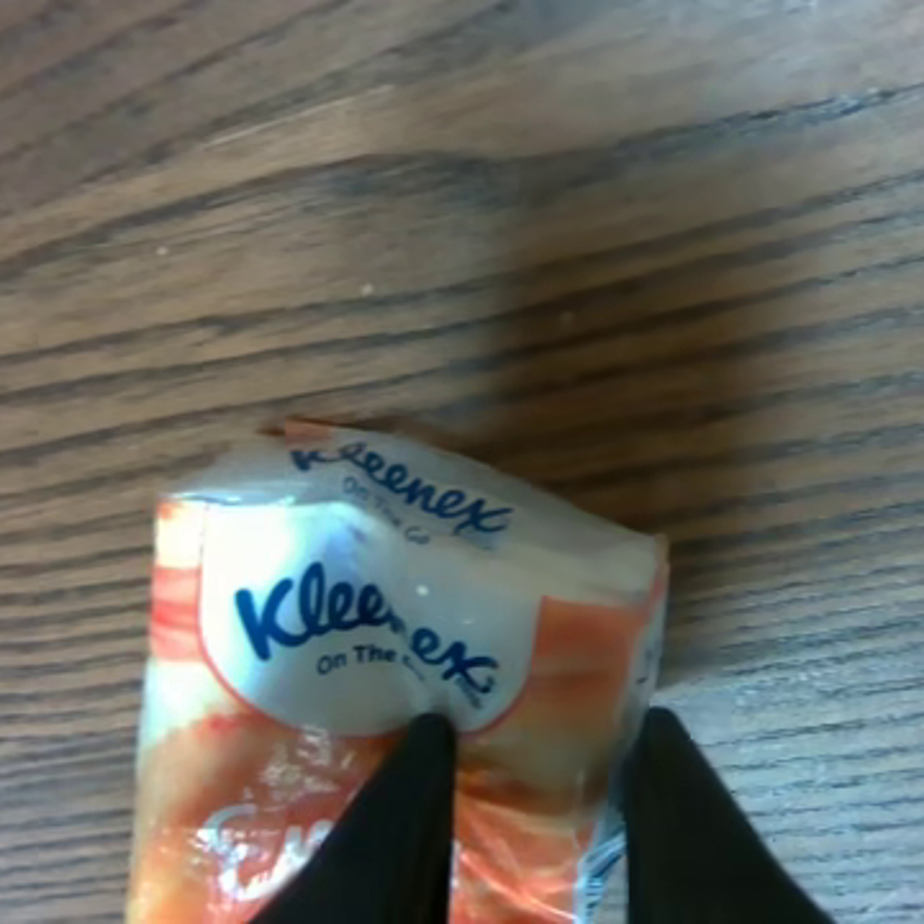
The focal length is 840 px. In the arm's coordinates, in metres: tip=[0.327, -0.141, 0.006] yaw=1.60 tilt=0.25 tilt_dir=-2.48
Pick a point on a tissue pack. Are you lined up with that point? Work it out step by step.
Tissue pack: pixel (391, 630)
Spot straight below the gripper: (520, 759)
Gap right in the picture ≈ -0.012 m
Gap up in the picture ≈ 0.018 m
Picture right, in the arm's axes = (cos(yaw), sin(yaw)) = (cos(1.60), sin(1.60)) = (-0.029, 1.000)
Picture up, in the arm's axes = (-sin(yaw), cos(yaw)) = (-1.000, -0.029)
Move = gap right · picture right + gap up · picture up = -0.012 · (-0.029, 1.000) + 0.018 · (-1.000, -0.029) = (-0.018, -0.013) m
Target = tip + move = (0.327, -0.141) + (-0.018, -0.013) = (0.309, -0.154) m
Distance to move = √((-0.018)² + (-0.013)²) = 0.022 m
Lined up (within 0.02 m)? 0.022 ≥ 0.02, so no
